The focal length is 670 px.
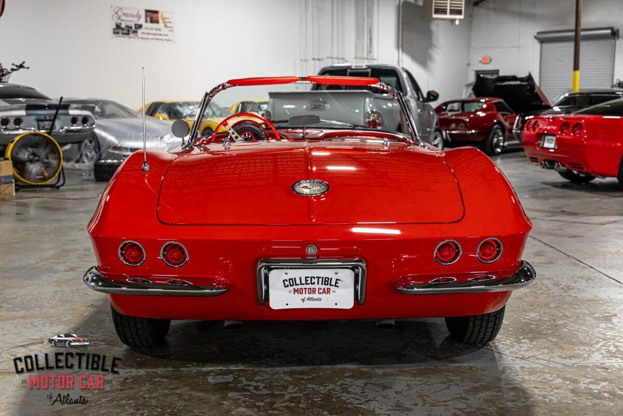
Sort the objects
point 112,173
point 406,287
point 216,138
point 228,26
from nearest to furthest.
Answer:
point 406,287 < point 216,138 < point 112,173 < point 228,26

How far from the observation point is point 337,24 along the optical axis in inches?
671

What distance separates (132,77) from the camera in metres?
13.2

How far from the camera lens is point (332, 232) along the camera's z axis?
86.7 inches

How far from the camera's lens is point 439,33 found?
21.4 m

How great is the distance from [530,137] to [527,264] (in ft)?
19.0

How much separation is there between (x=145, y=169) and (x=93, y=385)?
812mm

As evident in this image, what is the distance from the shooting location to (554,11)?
2098cm

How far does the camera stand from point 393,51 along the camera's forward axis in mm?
19406

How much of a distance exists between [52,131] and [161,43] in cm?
591

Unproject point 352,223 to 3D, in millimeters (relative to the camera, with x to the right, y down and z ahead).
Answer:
(137, 51, 2236)

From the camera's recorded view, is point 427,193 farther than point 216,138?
No

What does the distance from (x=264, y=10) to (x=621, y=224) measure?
460 inches

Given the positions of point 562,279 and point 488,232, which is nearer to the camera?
point 488,232

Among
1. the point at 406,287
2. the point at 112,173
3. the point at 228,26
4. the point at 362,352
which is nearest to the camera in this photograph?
the point at 406,287

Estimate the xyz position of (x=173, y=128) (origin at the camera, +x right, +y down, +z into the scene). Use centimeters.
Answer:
(-70, -40, 341)

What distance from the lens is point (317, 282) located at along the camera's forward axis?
2.21 meters

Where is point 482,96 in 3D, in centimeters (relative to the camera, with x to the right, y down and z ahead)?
(369, -241, 1441)

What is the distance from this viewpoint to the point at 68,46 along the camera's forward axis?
39.8ft

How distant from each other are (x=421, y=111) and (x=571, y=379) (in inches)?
285

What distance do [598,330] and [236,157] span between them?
1766mm

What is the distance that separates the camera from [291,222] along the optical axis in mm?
2238

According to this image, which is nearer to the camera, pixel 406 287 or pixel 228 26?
pixel 406 287
